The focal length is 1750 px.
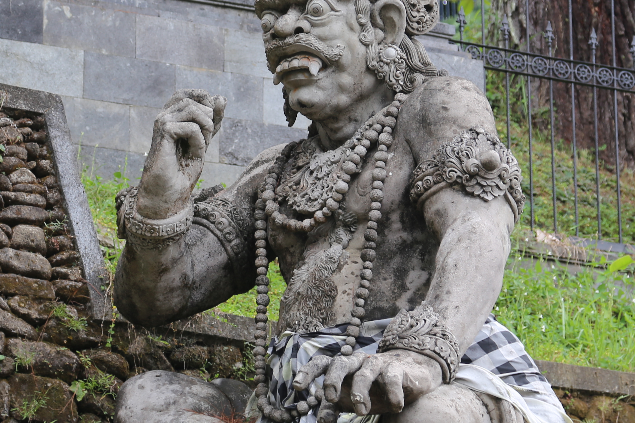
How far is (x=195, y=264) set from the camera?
5.41m

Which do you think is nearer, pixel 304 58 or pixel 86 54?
pixel 304 58

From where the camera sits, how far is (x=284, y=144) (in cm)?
576

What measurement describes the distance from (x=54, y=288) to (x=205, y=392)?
135 cm

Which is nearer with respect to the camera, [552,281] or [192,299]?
[192,299]

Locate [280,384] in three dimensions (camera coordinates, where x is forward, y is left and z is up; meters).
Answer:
(5.08, 0.11, -0.50)

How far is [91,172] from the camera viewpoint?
353 inches

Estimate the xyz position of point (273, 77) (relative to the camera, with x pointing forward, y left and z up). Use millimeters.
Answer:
(5792, 145, 443)

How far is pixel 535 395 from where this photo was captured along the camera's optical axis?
195 inches

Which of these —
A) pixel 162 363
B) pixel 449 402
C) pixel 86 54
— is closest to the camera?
pixel 449 402

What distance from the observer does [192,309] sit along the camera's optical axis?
5.51 meters

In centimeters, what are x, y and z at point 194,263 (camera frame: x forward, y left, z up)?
(541, 38, -16)

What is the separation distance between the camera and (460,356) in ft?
15.2

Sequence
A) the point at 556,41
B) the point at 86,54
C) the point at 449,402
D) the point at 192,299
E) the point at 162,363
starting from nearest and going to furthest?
the point at 449,402 < the point at 192,299 < the point at 162,363 < the point at 86,54 < the point at 556,41

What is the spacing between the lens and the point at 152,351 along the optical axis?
653cm

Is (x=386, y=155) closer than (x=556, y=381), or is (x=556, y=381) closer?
(x=386, y=155)

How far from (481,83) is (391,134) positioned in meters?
5.18

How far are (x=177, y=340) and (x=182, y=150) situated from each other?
4.94 ft

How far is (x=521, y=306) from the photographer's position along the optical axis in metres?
8.90

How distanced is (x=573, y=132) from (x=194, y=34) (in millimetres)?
2426

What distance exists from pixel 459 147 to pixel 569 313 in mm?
4095

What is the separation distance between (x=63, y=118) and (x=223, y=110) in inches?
69.8

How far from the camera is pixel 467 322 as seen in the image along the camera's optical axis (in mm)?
4708
